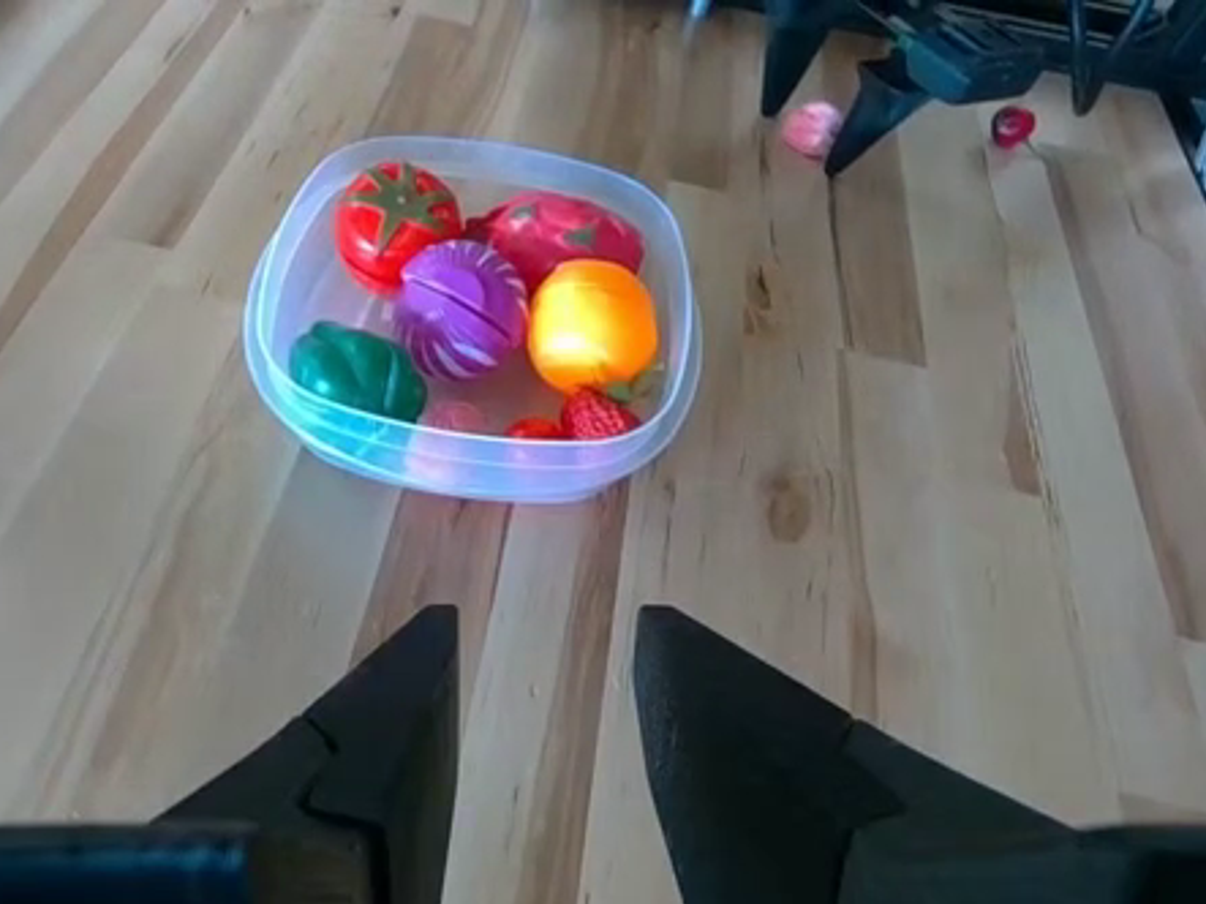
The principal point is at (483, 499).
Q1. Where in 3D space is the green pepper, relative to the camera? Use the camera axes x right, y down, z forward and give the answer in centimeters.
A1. (-4.7, -4.7, 31.6)

